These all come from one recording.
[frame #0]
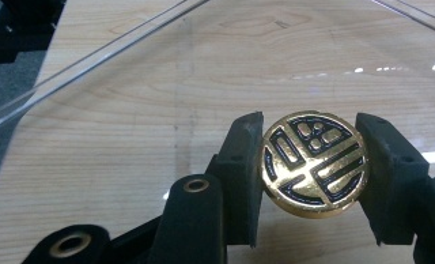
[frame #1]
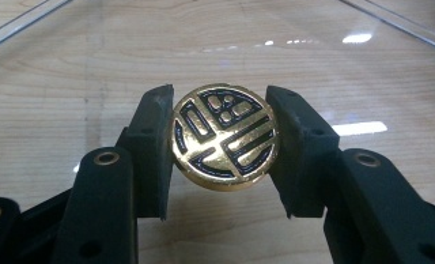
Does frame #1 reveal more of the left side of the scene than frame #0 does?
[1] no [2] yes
1
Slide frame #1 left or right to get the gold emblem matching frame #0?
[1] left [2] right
2
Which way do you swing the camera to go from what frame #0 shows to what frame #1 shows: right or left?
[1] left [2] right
2
